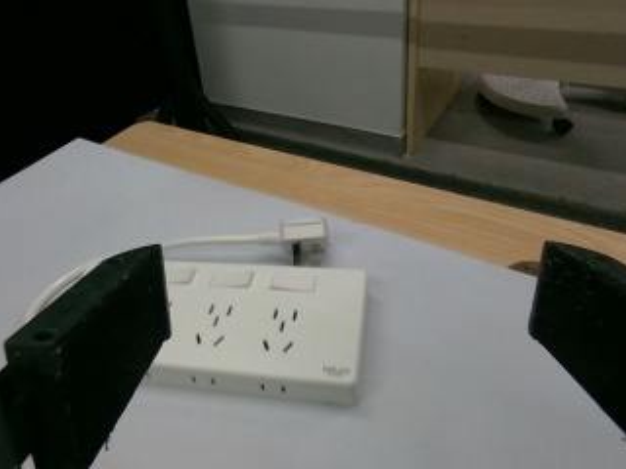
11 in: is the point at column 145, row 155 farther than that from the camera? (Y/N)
Y

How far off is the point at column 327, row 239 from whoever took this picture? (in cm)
35.4

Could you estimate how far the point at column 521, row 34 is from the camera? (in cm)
119.3

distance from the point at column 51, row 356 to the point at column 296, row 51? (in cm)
161.9

